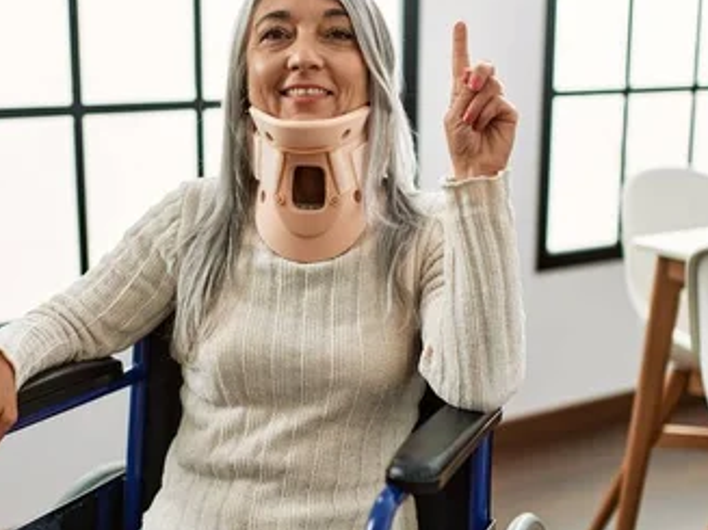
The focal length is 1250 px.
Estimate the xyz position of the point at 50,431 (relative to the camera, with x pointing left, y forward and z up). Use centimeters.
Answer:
(60, 245, -33)

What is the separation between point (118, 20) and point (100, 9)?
0.14 feet

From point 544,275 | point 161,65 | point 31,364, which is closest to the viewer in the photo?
point 31,364

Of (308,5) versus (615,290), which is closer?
(308,5)

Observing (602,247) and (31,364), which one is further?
(602,247)

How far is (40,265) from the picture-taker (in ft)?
8.15

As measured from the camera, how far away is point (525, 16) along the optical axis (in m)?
3.03

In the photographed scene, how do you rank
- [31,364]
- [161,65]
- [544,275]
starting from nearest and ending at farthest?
[31,364] → [161,65] → [544,275]

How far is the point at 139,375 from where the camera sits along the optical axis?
153 cm

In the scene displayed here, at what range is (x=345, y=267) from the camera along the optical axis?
1.41 metres

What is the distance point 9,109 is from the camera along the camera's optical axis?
2372 millimetres

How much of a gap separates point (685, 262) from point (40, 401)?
1222 millimetres

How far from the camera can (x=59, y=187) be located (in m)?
2.48

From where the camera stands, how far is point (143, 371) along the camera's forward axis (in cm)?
153

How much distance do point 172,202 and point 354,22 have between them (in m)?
0.32

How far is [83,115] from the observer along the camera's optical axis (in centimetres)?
248

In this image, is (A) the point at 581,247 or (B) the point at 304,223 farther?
(A) the point at 581,247

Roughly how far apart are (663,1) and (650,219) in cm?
104

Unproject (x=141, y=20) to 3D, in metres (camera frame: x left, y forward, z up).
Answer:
(0.43, 2.53, 0.49)

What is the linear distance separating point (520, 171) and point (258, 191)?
1705 mm

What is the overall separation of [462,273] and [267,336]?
0.24 metres

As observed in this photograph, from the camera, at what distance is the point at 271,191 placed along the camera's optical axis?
55.7 inches

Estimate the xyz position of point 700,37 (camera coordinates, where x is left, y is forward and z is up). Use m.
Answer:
(-0.95, 3.50, 0.62)
